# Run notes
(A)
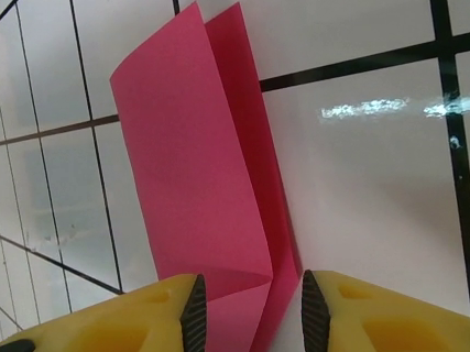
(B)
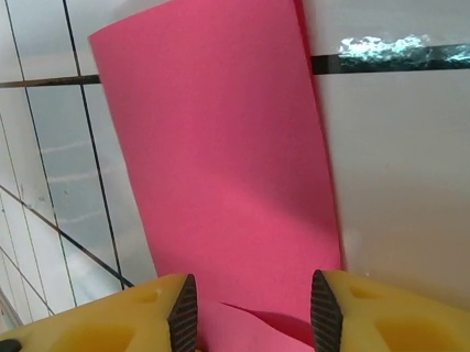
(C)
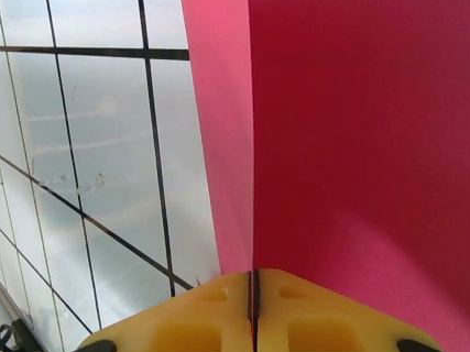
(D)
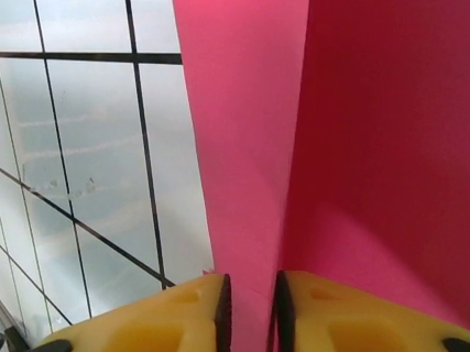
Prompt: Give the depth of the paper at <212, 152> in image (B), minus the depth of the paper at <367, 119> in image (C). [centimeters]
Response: 2.3 centimeters

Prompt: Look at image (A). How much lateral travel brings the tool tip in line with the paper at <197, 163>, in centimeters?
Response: left: 2.0 centimeters

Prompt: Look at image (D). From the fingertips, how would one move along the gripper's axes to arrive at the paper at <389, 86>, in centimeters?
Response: right: 2.9 centimeters; up: 3.9 centimeters; forward: 2.2 centimeters

